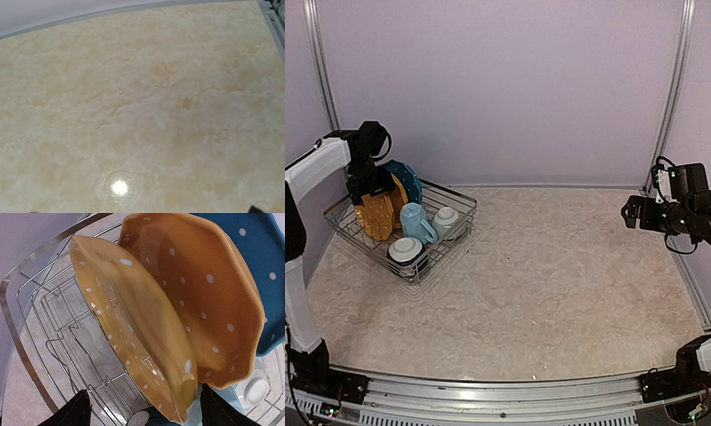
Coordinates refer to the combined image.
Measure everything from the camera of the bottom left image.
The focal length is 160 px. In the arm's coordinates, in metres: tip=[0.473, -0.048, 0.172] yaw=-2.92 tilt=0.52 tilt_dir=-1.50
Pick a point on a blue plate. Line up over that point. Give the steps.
Blue plate: at (262, 257)
Spot straight below the gripper: (136, 356)
Error right in the image ≈ 0.095 m
Error up in the image ≈ 0.098 m
Image right, in the arm's axes = (cos(yaw), sin(yaw)) = (cos(-2.92), sin(-2.92)) = (-0.976, -0.220)
Image up, in the arm's axes = (-sin(yaw), cos(yaw)) = (0.220, -0.976)
Move = error right × image right + error up × image up = 0.095 × (-0.976, -0.220) + 0.098 × (0.220, -0.976) = (-0.071, -0.117) m
Target = tip + move = (0.473, -0.048) + (-0.071, -0.117) = (0.402, -0.165) m
Distance to move = √((-0.071)² + (-0.117)²) = 0.137 m
Lined up to begin with (within 0.02 m)? 0.137 ≥ 0.02, so no
